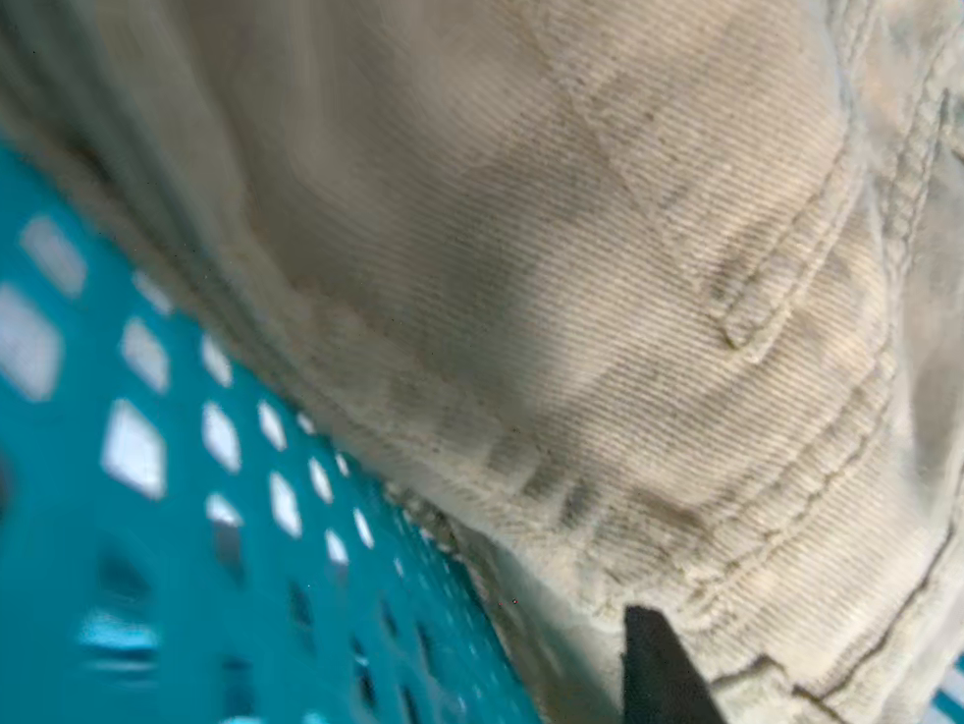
Prompt: Move the end effector until it points at the waistband at [796, 391] — how far in each direction, sideways and vertical? Tell me briefly.
Response: 1.8 inches right and 0.6 inches up.

Prompt: How much more forward travel do the fingers need to be level with the waistband at [796, 391]? Tell me briefly.
Response: 1.4 inches along the approach axis.

